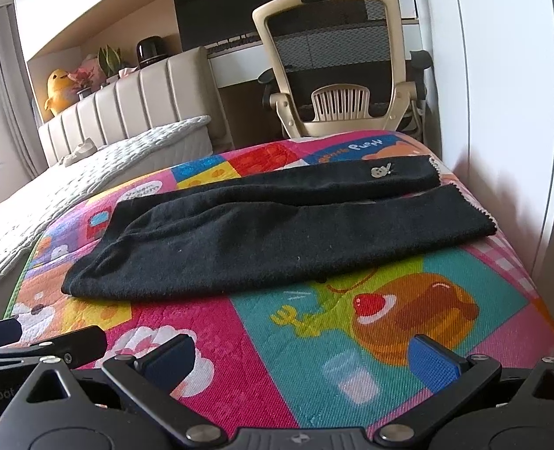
Q: Measure how far the small pale logo near (383, 172) and the surface at (351, 111) are from each other. (in cm) Tell me briefly.
A: ~68.8 centimeters
Q: What's the length of the vector from the surface at (80, 70) to the surface at (532, 383)? (in cm) Tell me briefly.
A: Roughly 239.6 centimeters in a straight line.
Q: Out of the surface at (532, 383) and the small pale logo near (383, 172), which is closer in? Tell me briefly.
A: The closer one is the surface at (532, 383).
Q: What's the distance from my viewpoint to the surface at (546, 369)? (in cm) Tell me briefly.
A: 6.1 centimeters or so.
Q: Estimate the true distance between the surface at (365, 106) and the surface at (546, 369). (in cm) Tell me briefly.
A: Around 104.2 centimeters.
Q: What is the distance between the camera and the surface at (307, 421)? (in cm) Tell me briefly.
A: I'd say 16.2 centimeters.
Q: Looking at this photo, what's the depth of the surface at (117, 81)? (in cm) Tell me briefly.
A: The surface at (117, 81) sits about 149.4 centimeters away.
Q: Which of the surface at (365, 106) and the surface at (80, 70) is at the front, depth-wise? Tell me briefly.
A: The surface at (365, 106) is closer.
